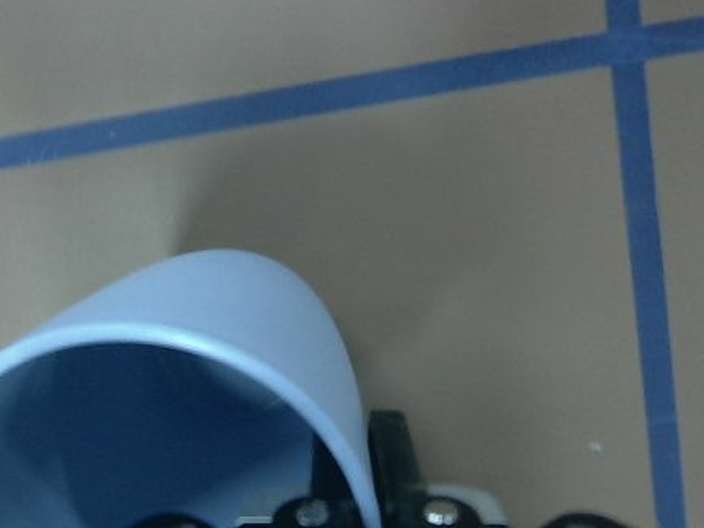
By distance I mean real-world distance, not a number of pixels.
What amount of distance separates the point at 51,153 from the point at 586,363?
7.15 inches

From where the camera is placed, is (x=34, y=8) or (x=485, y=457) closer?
(x=34, y=8)

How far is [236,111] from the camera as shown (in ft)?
0.760

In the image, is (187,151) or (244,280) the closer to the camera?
(244,280)

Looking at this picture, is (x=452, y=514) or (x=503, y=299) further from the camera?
(x=503, y=299)

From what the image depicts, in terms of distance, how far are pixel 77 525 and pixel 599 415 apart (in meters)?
0.165

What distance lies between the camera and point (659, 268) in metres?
0.241

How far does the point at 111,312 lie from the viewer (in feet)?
0.431

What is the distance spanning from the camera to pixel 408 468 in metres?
0.140

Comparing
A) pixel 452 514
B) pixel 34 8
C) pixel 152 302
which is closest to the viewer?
pixel 452 514

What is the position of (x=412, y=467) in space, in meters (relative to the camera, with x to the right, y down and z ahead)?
(0.011, 0.038, 0.141)

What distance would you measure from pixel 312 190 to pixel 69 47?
0.284ft

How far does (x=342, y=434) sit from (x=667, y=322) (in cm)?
15.7

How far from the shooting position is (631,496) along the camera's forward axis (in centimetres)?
25.4

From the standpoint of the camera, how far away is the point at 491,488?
0.253 meters

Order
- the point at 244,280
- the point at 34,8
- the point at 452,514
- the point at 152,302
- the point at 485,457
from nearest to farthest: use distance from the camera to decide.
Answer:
the point at 452,514 → the point at 152,302 → the point at 244,280 → the point at 34,8 → the point at 485,457

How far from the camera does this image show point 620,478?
9.95 inches

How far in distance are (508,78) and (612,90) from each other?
0.101 feet

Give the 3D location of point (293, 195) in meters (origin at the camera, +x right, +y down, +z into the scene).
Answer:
(-0.018, -0.021, 0.236)

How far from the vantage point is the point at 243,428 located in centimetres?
22.2

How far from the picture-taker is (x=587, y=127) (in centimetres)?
23.3

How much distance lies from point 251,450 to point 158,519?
0.335 ft

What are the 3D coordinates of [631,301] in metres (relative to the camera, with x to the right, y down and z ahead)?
(0.087, 0.012, 0.242)
